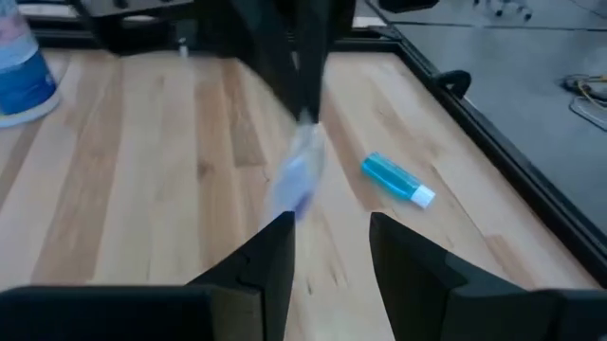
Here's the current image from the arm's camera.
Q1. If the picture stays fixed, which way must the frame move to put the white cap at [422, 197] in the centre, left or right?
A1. Right

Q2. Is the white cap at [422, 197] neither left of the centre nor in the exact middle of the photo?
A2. Yes

